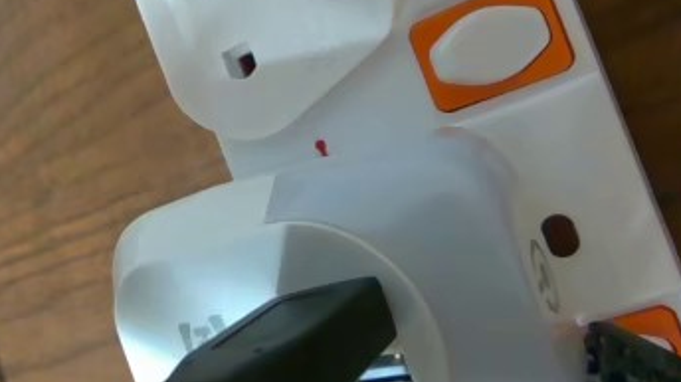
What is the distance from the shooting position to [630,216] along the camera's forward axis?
10.6 centimetres

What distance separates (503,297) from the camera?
0.264ft

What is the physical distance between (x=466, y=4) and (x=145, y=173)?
3.79 inches

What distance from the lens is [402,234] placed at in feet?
0.26

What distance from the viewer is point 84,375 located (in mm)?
191

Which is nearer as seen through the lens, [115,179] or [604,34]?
[604,34]

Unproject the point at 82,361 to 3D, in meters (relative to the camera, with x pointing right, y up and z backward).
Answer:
(-0.080, -0.053, -0.190)

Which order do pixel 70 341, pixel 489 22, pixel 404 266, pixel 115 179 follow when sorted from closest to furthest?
pixel 404 266
pixel 489 22
pixel 115 179
pixel 70 341

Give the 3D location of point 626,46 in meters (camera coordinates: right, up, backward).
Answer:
(0.048, 0.025, -0.119)

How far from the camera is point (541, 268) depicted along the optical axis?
89 mm

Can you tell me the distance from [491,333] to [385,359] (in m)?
0.01

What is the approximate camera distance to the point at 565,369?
8.5cm

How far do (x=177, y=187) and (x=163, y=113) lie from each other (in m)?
0.02

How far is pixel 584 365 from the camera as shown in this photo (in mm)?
94

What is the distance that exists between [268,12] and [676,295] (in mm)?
79

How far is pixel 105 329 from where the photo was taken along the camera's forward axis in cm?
18.3

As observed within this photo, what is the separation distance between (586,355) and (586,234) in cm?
1.9

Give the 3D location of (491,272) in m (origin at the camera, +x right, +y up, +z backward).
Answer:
(0.017, -0.009, -0.080)

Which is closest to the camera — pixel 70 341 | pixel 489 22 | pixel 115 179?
pixel 489 22

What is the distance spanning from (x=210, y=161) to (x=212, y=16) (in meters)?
0.05

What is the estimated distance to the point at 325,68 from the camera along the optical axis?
110mm

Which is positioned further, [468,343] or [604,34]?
[604,34]

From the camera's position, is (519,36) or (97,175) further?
(97,175)
